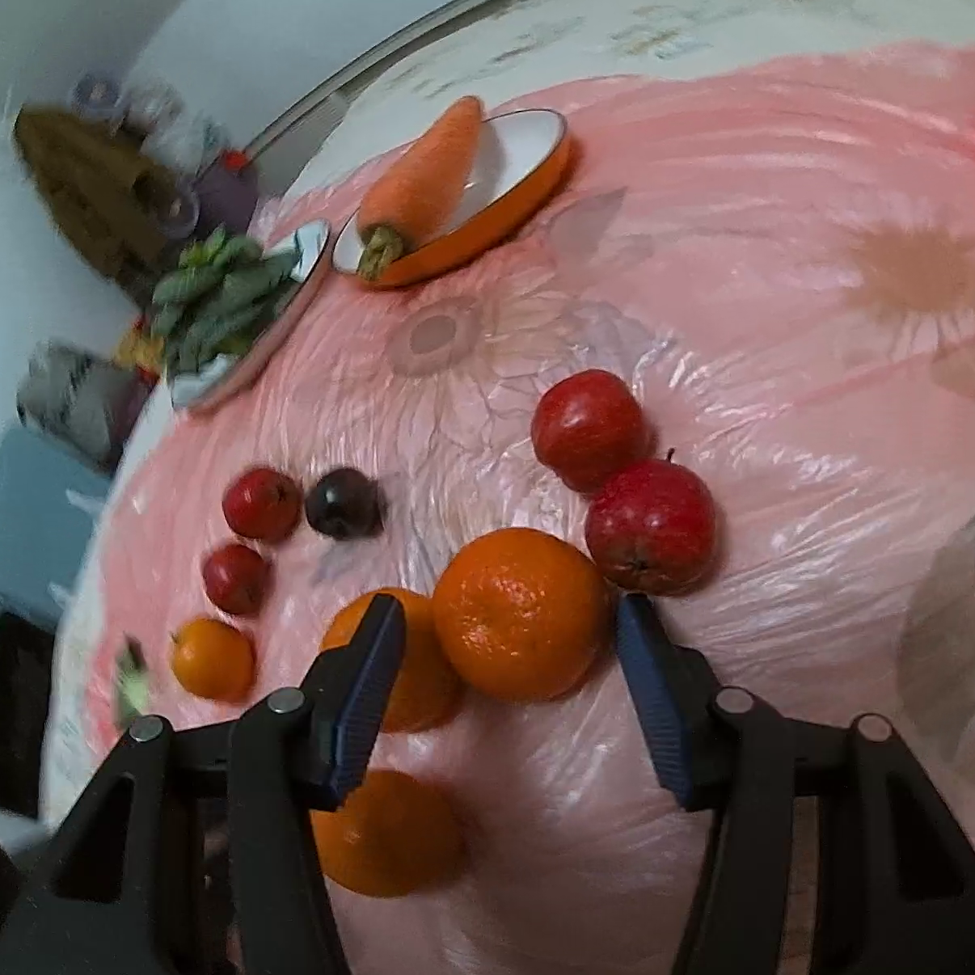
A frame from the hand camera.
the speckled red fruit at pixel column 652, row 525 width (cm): 3
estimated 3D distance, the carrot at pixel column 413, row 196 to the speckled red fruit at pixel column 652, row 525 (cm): 21
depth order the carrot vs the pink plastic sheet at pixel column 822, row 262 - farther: carrot
